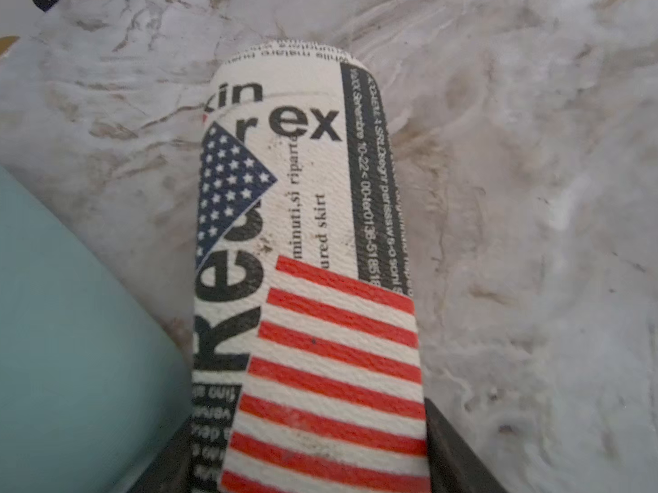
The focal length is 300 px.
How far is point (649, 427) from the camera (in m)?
0.088
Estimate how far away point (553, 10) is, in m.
0.123
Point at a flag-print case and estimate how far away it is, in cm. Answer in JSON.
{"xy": [307, 244], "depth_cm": 7.6}
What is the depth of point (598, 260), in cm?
10.0
